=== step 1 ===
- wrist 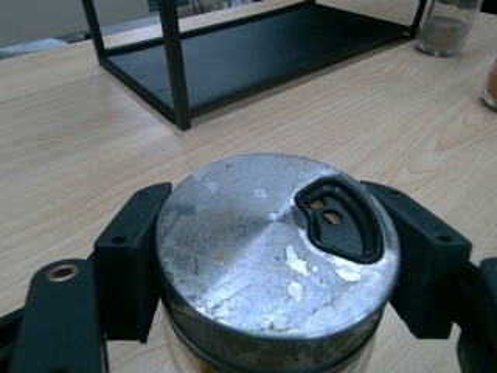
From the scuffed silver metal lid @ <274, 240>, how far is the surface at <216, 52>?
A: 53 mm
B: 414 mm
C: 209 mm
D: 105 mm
B
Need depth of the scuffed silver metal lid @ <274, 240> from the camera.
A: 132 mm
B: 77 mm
B
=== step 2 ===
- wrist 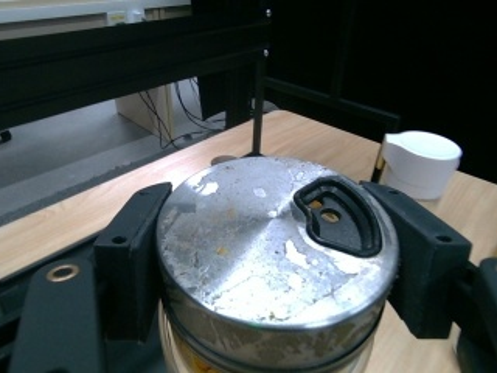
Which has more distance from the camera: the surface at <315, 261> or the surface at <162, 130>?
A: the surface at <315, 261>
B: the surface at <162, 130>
B
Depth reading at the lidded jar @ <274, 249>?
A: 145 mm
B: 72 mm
B
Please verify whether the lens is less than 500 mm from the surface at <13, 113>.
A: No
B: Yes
B
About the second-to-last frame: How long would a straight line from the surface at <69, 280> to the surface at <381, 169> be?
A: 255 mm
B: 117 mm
A
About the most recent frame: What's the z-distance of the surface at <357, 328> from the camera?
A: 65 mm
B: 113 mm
A
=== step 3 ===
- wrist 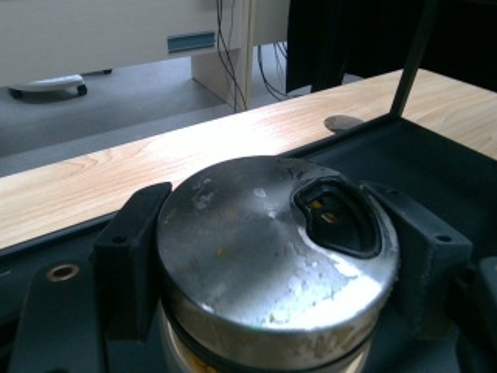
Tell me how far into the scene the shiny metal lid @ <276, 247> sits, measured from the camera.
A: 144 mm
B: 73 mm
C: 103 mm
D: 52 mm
B
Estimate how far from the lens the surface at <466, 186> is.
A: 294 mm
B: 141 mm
A
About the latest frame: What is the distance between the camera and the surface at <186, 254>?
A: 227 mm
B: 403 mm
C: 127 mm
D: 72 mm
D
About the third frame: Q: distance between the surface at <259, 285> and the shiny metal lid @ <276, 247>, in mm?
10 mm
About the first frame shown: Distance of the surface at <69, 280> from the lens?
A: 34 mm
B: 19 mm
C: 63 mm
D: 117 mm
C
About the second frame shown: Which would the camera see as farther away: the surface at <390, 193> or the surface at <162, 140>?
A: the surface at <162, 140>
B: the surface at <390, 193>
A
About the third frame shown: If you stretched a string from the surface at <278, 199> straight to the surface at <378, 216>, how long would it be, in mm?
24 mm
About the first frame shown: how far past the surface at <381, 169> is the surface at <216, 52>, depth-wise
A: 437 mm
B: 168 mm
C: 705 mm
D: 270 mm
B
